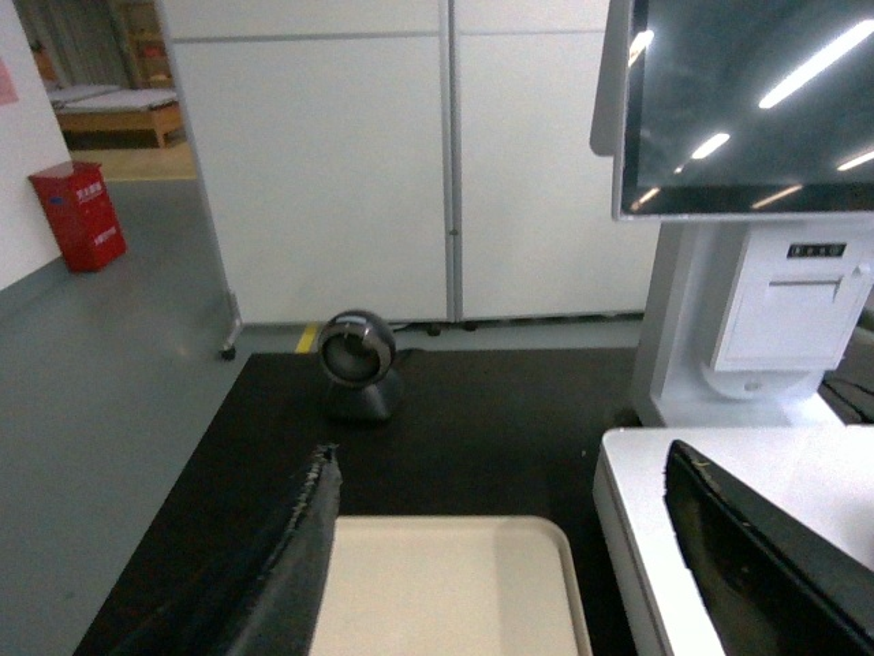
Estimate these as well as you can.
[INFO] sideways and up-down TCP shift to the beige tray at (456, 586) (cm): left by 0.2 and down by 35.8
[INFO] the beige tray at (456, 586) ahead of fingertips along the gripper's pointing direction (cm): 22.7
